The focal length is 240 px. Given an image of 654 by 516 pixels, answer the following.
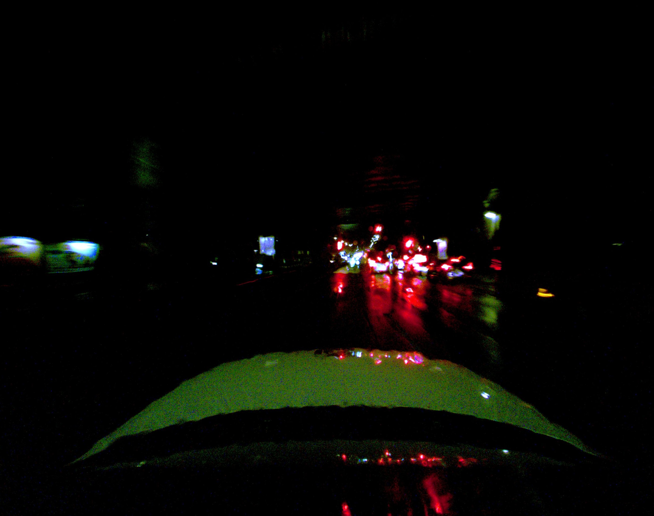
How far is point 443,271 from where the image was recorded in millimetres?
14594

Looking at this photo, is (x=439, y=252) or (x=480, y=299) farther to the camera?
(x=439, y=252)

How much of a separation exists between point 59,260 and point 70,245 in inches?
54.7

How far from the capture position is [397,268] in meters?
27.5

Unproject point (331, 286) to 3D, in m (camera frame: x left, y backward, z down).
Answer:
(0.00, -13.63, 1.64)

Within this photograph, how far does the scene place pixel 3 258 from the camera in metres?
16.6

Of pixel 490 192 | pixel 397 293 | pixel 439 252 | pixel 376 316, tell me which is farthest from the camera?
pixel 439 252

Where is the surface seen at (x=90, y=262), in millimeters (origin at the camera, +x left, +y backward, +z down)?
(21574, -21915, 556)

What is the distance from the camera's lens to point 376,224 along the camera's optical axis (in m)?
28.0

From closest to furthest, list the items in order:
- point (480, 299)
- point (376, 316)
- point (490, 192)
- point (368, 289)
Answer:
point (376, 316) < point (480, 299) < point (368, 289) < point (490, 192)

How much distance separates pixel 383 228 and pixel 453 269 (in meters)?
17.3

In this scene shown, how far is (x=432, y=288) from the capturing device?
11886mm

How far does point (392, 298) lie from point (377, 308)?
212 cm

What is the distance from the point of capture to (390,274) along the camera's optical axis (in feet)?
75.5

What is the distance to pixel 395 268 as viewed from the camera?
27480 mm

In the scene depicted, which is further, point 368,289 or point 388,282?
point 388,282

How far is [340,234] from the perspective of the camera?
138 ft

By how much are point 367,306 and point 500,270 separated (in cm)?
409

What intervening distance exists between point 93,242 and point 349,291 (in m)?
25.1

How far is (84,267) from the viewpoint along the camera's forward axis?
844 inches

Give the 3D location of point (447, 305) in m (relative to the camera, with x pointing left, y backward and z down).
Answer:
(-3.72, -7.84, 1.56)

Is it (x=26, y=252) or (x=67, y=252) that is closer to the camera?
(x=26, y=252)

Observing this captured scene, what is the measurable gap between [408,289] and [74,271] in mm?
26950
